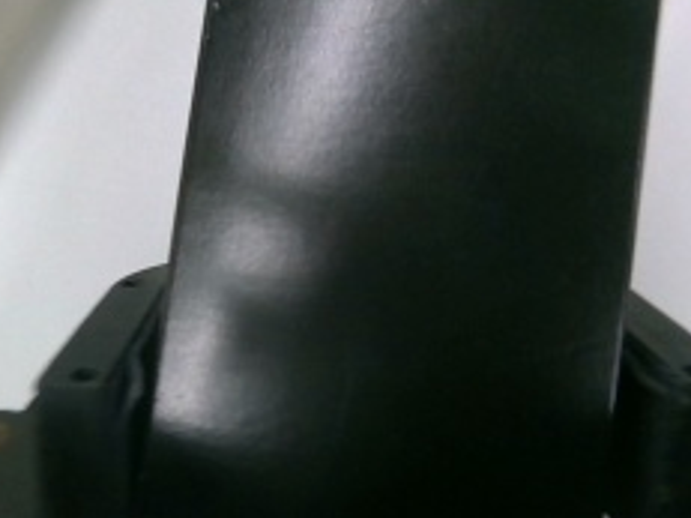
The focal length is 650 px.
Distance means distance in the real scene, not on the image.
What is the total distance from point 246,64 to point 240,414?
0.04m

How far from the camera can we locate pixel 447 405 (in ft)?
0.24

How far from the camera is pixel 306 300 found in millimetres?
74

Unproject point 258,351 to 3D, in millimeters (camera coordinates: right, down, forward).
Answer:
(-10, 11, 73)

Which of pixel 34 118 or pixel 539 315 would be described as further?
pixel 34 118

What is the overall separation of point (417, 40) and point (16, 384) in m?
0.10

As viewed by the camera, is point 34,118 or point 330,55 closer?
point 330,55

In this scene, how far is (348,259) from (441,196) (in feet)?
0.04

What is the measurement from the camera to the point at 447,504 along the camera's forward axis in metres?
0.07

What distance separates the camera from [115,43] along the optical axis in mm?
124

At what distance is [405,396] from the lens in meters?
0.07

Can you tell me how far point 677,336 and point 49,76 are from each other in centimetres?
11.5

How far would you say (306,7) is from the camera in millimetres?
76

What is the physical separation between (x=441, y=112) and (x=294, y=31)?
0.064ft

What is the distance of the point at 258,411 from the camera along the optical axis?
72 millimetres

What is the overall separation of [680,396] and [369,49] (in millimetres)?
51

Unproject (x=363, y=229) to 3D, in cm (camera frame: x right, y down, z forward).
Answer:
(0.2, -0.3, 7.4)

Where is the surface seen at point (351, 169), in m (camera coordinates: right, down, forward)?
(0.001, -0.010, 0.074)

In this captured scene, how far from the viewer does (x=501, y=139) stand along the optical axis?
0.07 metres

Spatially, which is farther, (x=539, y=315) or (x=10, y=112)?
(x=10, y=112)

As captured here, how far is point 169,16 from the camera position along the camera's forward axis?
12.5cm
